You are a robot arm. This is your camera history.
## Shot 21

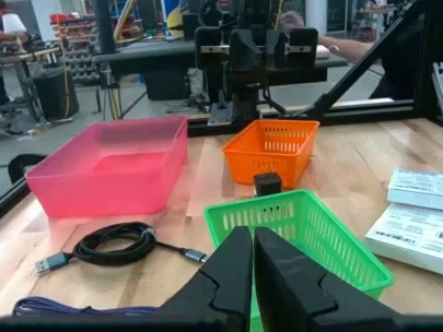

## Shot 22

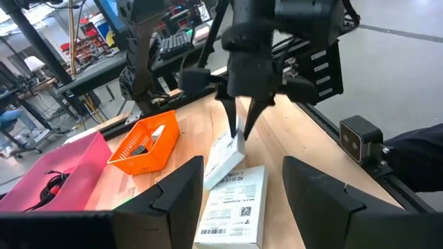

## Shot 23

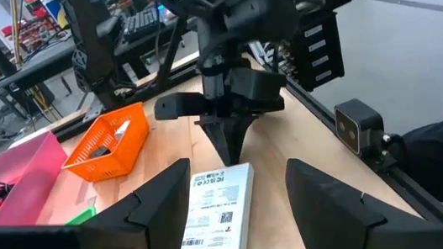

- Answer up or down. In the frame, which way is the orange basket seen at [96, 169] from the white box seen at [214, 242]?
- up
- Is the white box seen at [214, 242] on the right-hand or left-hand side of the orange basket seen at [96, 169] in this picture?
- right
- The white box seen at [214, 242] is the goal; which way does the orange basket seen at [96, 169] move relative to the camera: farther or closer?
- closer
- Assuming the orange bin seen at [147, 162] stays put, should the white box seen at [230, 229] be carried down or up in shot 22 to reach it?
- up
